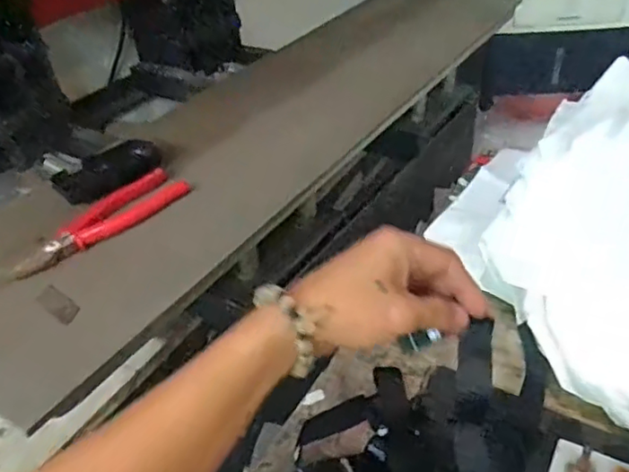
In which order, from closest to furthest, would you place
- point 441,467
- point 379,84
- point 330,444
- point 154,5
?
point 441,467 → point 330,444 → point 379,84 → point 154,5

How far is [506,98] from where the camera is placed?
1.593 meters

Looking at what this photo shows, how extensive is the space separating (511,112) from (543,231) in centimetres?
106.1

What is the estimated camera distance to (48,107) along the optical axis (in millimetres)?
923

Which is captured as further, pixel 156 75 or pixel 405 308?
pixel 156 75

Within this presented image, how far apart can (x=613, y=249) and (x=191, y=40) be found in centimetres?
84.9

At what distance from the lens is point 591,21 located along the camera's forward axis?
1.358 metres

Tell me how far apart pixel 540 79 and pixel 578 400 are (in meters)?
1.157

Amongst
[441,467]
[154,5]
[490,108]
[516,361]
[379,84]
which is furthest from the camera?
[490,108]

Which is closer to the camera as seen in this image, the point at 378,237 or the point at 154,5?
the point at 378,237

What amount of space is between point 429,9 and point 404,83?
254 mm

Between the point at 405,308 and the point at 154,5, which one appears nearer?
the point at 405,308

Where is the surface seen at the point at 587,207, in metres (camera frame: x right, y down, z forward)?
(0.292, -0.030, 0.616)

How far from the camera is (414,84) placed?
0.820 m

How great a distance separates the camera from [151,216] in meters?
0.587

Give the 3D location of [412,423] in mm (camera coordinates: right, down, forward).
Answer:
(92, 177, 548)

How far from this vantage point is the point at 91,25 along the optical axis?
1.001 meters

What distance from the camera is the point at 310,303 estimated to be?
0.347 metres

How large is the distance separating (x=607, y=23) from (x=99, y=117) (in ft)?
3.802

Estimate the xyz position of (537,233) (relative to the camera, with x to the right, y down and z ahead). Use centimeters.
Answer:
(24.7, -0.2, 63.9)

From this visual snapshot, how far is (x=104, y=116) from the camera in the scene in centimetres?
104.0

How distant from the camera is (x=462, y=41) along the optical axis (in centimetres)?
88.6

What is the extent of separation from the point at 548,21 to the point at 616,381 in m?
1.063
